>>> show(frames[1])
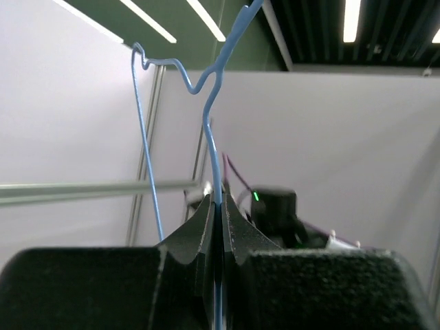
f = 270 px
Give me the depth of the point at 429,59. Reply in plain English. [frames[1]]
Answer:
Relative to the camera, the point at 429,59 sits at a depth of 2.85 meters.
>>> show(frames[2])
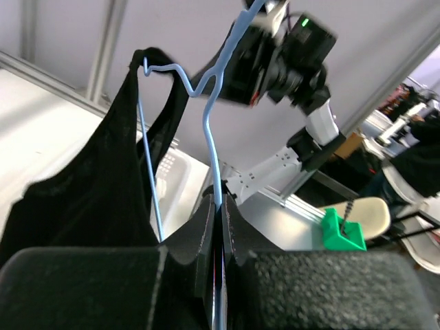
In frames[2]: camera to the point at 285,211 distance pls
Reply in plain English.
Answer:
The camera sees the point at 285,211 at a depth of 0.99 meters.
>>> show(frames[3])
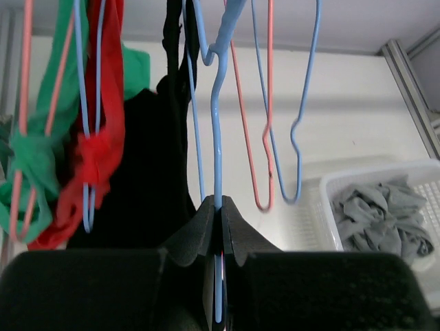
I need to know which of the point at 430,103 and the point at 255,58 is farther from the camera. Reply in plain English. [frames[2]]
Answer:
Seen from the camera, of the point at 430,103 and the point at 255,58 the further one is the point at 430,103.
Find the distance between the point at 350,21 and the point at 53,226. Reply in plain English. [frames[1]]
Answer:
The estimated distance from the point at 53,226 to the point at 350,21 is 2.84 meters.
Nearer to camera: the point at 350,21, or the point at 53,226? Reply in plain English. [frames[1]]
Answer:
Between the point at 350,21 and the point at 53,226, the one more in the foreground is the point at 53,226.
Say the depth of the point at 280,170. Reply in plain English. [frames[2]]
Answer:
The distance between the camera and the point at 280,170 comes out to 0.64 meters.
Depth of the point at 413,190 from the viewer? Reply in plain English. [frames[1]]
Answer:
The distance between the lens and the point at 413,190 is 0.75 meters.
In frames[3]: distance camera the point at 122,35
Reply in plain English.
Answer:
From where the picture was taken, the point at 122,35 is about 0.65 meters away.
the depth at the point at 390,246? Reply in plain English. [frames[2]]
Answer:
Along the camera's viewing axis, the point at 390,246 is 2.05 meters out.
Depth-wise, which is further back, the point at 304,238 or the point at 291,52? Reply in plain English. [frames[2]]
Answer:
Checking the point at 304,238 against the point at 291,52, the farther from the camera turns out to be the point at 304,238.
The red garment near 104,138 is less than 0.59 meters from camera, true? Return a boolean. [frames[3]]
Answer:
true
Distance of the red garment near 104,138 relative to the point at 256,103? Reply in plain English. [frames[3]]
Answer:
The Euclidean distance from the point at 256,103 to the red garment near 104,138 measures 0.49 meters.
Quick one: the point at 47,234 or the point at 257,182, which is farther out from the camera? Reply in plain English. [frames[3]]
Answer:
Out of the point at 257,182 and the point at 47,234, the one further from the camera is the point at 257,182.
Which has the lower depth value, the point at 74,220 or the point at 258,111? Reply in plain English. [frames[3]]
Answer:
Weighing the point at 74,220 against the point at 258,111 for camera distance, the nearer is the point at 74,220.
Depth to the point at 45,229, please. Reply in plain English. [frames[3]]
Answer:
The point at 45,229 has a depth from the camera of 0.37 meters.
